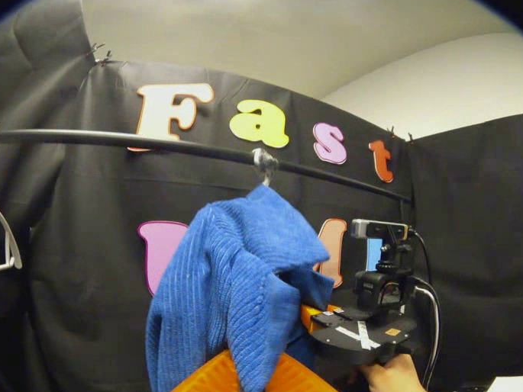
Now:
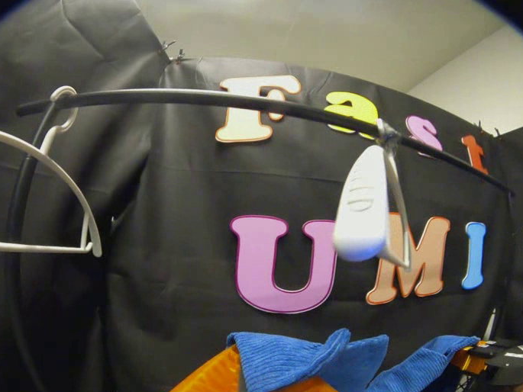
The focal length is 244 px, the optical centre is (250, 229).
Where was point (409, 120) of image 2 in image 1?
[317, 128]
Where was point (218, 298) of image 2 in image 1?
[132, 299]
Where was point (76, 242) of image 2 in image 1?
[2, 258]
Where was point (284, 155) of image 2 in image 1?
[189, 164]
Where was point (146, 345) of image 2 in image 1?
[75, 347]
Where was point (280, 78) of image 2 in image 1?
[195, 87]
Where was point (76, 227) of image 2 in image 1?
[0, 241]
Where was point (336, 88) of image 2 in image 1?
[249, 95]
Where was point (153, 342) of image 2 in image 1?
[80, 343]
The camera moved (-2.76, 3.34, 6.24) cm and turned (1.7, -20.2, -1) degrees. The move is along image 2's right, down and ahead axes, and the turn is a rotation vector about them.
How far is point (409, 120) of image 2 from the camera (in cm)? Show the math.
Match in image 1: (317, 128)
Lens distortion: too large to triangulate
Estimated depth ≈ 71.0 cm
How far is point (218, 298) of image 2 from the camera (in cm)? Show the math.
Match in image 1: (132, 299)
Lens distortion: too large to triangulate
Estimated depth ≈ 57.6 cm
